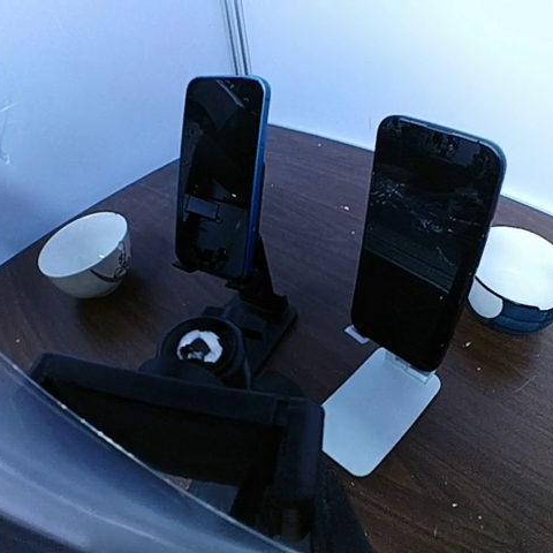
[request] If the gripper must move toward the phone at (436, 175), should it shift left or right in this view?
[reply] Right.
[request] Suppose you stand behind the camera facing the same way. Which shoulder, right or left, is the phone closer to?
[reply] Right.
[request] Would a gripper entering from the left border of the photo reach the white stand at (379, 402) sooner than one entering from the right border?
[reply] No.
